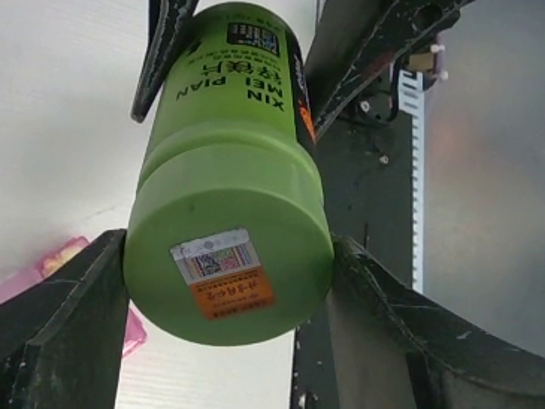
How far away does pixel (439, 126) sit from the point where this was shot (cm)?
61.0
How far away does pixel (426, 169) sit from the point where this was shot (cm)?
58.8
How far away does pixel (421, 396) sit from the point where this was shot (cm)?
7.8
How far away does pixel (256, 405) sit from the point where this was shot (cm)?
45.7
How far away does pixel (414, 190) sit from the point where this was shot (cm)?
57.2
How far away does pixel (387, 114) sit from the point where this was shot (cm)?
56.7
